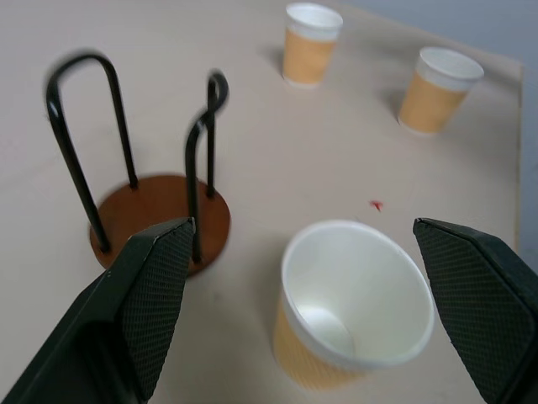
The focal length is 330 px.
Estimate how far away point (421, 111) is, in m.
0.38
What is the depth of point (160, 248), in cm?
7.7
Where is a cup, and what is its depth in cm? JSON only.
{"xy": [314, 25], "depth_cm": 38.0}
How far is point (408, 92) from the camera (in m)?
0.39
